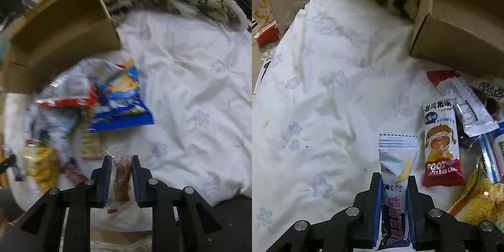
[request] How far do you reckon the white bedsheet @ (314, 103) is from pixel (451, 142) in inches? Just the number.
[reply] 6.0
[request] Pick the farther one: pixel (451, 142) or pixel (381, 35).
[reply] pixel (381, 35)
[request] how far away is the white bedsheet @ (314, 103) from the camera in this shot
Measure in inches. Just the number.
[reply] 7.3
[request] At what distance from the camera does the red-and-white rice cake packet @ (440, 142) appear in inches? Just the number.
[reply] 6.2
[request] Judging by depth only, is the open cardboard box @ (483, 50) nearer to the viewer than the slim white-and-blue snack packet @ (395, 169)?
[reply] Nope.
